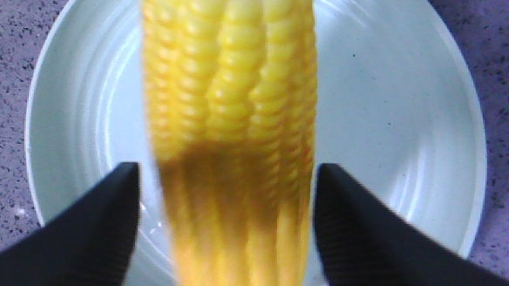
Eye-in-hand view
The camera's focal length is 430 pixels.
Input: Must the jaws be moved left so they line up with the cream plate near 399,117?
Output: no
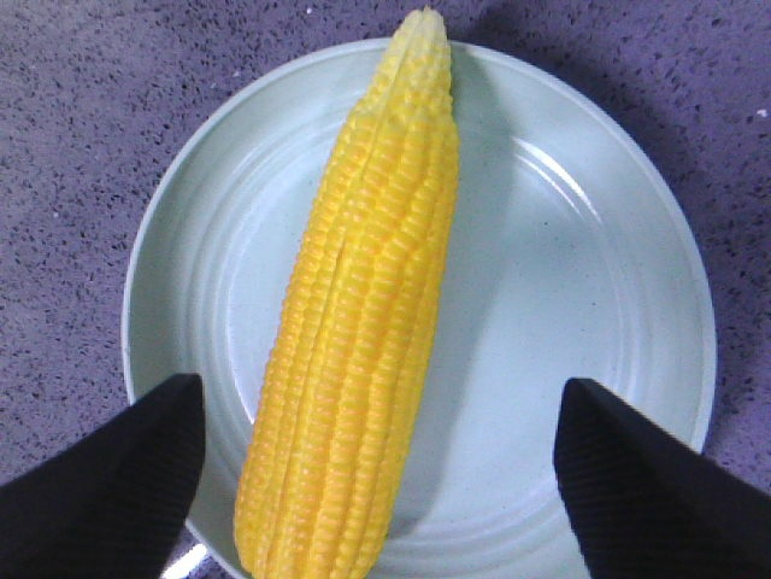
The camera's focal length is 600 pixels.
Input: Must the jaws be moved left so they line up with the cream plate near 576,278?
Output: no
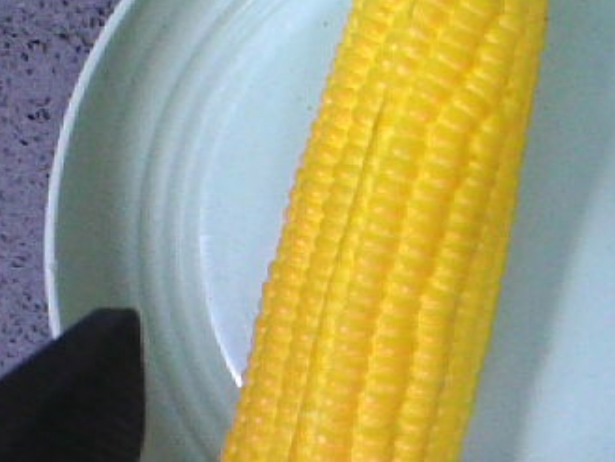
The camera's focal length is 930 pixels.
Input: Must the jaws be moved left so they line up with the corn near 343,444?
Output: yes
